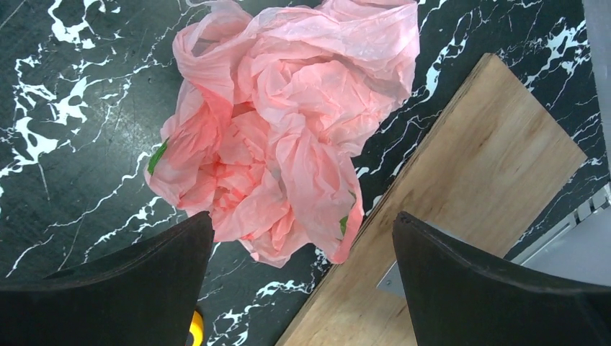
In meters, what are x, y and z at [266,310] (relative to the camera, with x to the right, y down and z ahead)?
(-0.045, 0.152, 0.354)

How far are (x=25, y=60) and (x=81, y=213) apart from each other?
0.389 ft

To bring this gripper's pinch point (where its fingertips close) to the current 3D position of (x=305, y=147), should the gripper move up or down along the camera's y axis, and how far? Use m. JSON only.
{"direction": "up", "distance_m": 0.033}

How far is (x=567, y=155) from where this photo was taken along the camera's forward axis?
37.8 cm

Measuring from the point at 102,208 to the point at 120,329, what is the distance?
0.22 metres

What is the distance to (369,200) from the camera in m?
0.34

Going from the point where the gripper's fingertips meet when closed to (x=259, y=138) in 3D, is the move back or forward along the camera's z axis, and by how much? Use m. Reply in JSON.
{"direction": "forward", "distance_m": 0.034}

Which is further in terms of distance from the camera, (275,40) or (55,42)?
(55,42)

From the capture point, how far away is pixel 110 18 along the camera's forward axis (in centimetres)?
21.1

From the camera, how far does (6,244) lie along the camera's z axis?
9.77 inches

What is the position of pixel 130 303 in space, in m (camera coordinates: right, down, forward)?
(-0.045, 0.032, 0.079)

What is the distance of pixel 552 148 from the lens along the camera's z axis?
36.6cm

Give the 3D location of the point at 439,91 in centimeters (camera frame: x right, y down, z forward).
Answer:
(13.2, -8.3, 30.7)

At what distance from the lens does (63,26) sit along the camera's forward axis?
206 mm

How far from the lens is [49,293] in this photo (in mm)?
54

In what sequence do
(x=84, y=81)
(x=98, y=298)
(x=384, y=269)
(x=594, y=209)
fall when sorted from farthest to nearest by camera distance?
(x=594, y=209), (x=384, y=269), (x=84, y=81), (x=98, y=298)

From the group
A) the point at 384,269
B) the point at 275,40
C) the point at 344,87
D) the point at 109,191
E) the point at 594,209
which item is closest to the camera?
the point at 275,40

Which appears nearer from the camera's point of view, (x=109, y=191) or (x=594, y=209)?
(x=109, y=191)

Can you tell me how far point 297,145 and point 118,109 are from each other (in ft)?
0.52

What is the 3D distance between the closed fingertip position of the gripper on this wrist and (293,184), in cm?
1.9

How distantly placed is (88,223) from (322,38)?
24.1cm

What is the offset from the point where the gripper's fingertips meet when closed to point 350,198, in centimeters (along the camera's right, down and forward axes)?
(3.1, -0.6, 1.4)

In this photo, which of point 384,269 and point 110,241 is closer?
point 110,241

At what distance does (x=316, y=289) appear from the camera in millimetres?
360

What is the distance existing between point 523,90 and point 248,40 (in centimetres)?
29.7

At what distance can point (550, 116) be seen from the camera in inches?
13.58

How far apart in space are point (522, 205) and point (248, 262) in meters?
0.34
